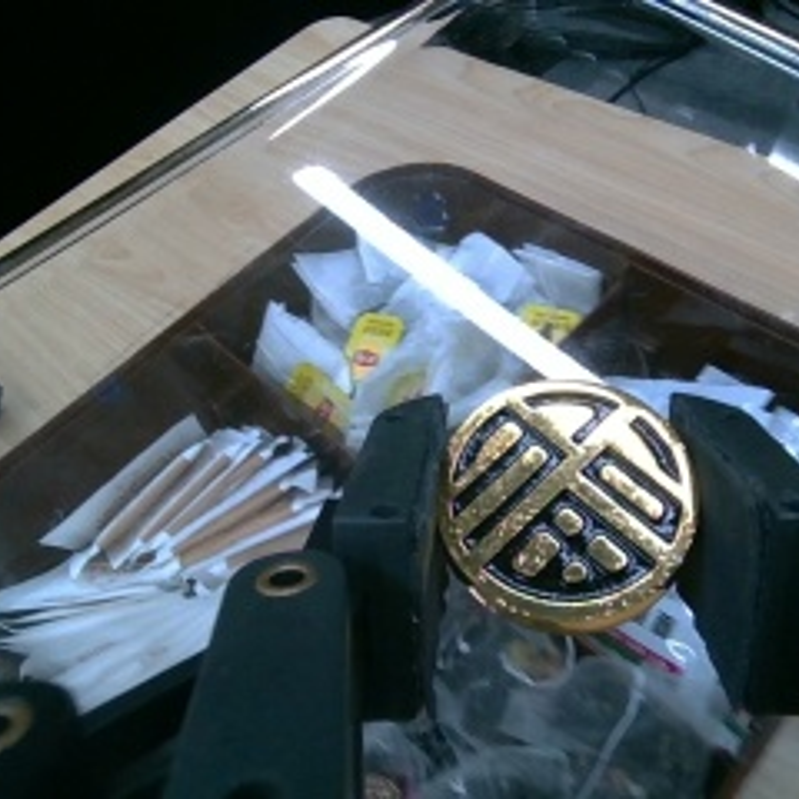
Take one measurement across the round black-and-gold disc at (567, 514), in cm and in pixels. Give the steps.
True size ≈ 3.2 cm
Endpoints: (567, 384), (567, 630)
Apparent size = 630 - 384 = 246 px
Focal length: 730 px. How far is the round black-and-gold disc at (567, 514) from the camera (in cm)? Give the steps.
Distance from the camera = focal length × true size / apparent size = 730 × 3.2 / 246 = 9.5 cm
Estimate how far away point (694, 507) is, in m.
0.090
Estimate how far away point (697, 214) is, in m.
0.371
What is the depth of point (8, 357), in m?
0.381
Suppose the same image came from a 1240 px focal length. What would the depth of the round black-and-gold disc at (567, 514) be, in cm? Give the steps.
Distance from the camera = focal length × true size / apparent size = 1240 × 3.2 / 246 = 16.1 cm
